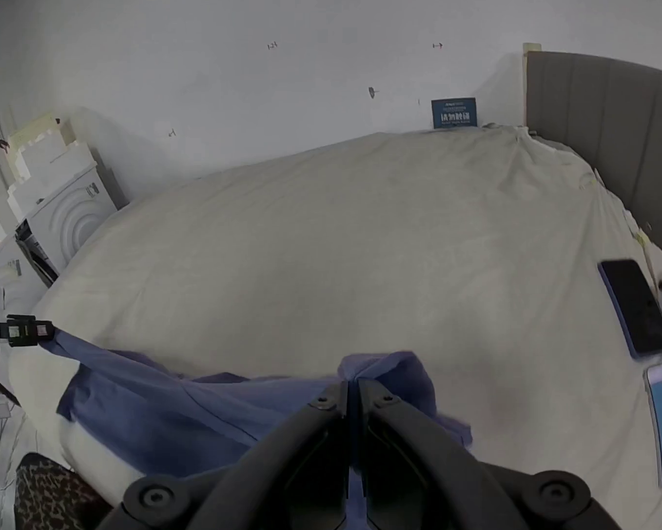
How much farther than the point at <296, 234> is the point at <411, 114> from the camera? Measure in cm. A rough figure will do. Number only.
40
